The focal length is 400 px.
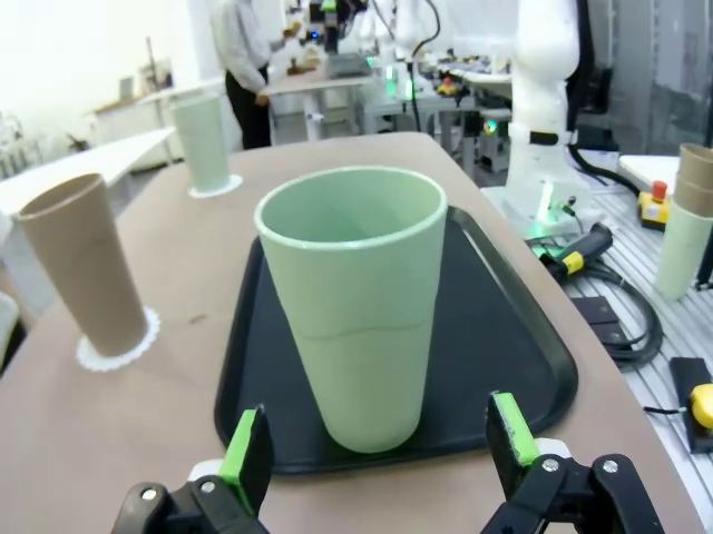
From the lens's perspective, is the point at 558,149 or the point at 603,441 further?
the point at 558,149

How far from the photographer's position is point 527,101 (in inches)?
25.24

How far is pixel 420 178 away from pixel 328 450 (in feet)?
0.581

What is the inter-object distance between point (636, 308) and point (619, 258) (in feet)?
0.475

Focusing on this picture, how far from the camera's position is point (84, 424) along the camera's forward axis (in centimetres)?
26.8

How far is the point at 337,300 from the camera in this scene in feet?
0.524

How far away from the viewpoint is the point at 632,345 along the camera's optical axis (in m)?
0.466

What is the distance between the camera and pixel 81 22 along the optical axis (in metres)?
3.115

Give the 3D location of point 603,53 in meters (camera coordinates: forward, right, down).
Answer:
(2.880, 2.303, -2.058)

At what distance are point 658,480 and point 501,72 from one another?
2262 mm

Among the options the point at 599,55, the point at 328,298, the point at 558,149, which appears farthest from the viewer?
the point at 599,55

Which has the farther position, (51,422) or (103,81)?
(103,81)

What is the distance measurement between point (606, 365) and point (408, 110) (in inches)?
74.08

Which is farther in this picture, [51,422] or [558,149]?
[558,149]

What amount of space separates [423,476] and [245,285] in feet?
0.812

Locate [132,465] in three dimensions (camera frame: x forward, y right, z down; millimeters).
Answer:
(239, -162, 138)

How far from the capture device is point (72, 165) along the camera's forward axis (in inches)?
43.69

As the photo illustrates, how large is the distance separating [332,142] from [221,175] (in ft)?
0.864

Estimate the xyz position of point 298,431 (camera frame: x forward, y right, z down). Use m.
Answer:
(0.261, -0.040, 0.107)

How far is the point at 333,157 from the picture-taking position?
736mm

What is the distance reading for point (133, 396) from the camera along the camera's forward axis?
0.295 metres

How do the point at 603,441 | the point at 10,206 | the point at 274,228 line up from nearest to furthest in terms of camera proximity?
the point at 274,228
the point at 603,441
the point at 10,206

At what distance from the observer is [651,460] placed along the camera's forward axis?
0.200 m
